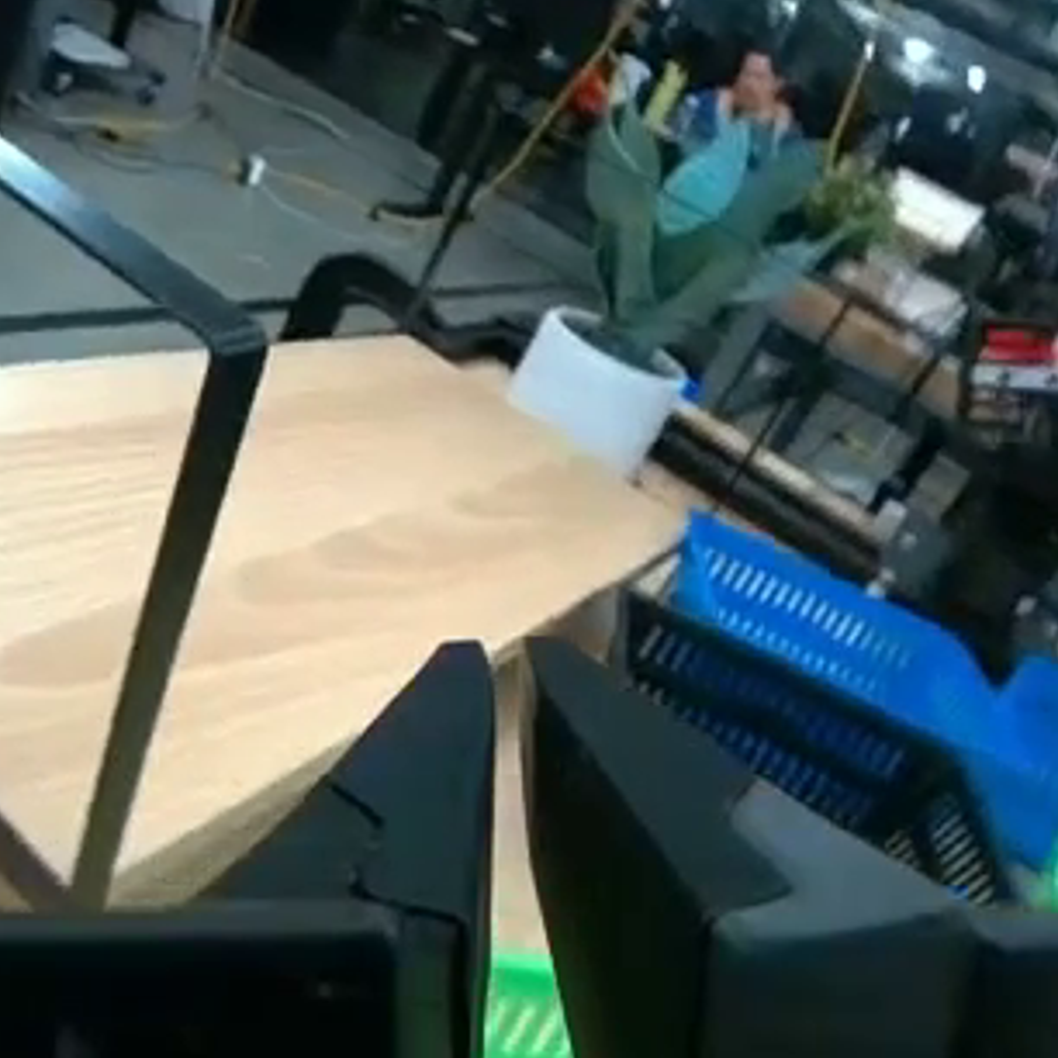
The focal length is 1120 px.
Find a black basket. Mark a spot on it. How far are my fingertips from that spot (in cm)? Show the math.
Where the fingertips would meet: at (501, 691), depth ≈ 11.0 cm
Black basket: at (821, 745), depth ≈ 46.5 cm
Forward = object depth - fingertip depth = 46.5 - 11.0 = 35.5 cm
Right of the fingertips ≈ 16.6 cm
Down from the fingertips ≈ 8.5 cm
Straight-line distance = √(forward² + right² + down²) = √(35.5² + 16.6² + 8.5²) = 40.1 cm
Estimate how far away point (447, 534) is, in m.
0.449
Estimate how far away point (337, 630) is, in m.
0.358
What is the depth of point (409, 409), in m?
0.549
